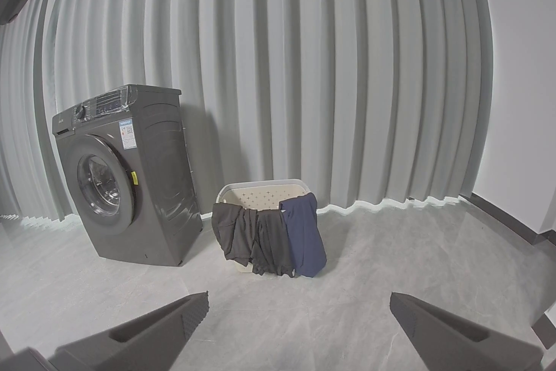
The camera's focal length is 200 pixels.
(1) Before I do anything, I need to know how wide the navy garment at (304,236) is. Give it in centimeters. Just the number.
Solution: 11.9
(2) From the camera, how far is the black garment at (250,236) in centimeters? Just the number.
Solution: 72.2
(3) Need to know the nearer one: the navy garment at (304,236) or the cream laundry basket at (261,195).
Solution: navy garment
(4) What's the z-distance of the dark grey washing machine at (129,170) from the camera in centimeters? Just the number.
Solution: 65.1
